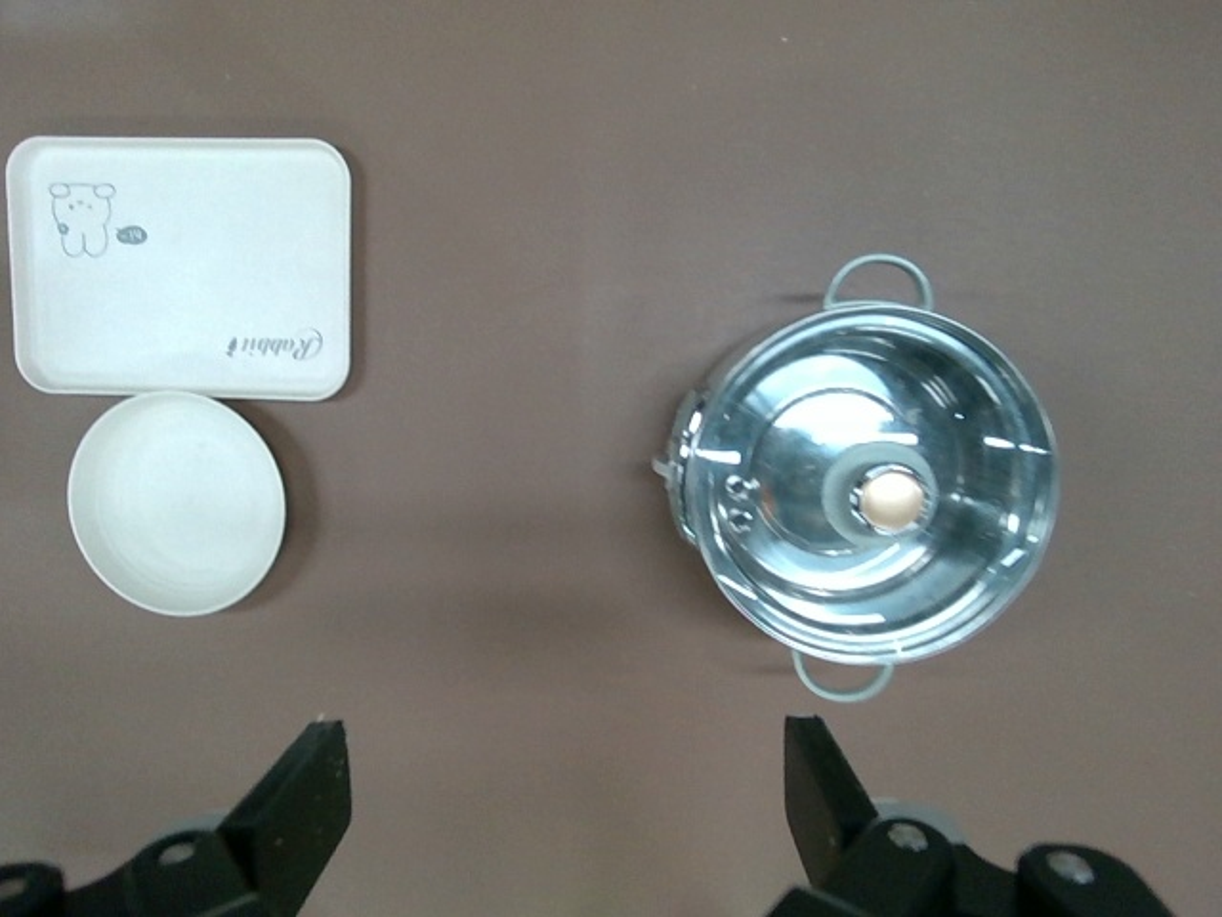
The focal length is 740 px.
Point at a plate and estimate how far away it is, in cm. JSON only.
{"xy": [174, 503], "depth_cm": 66.4}
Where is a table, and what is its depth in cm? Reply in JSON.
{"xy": [568, 803], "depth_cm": 66.0}
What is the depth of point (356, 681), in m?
0.666
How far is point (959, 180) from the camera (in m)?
0.594
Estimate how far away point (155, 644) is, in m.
0.678
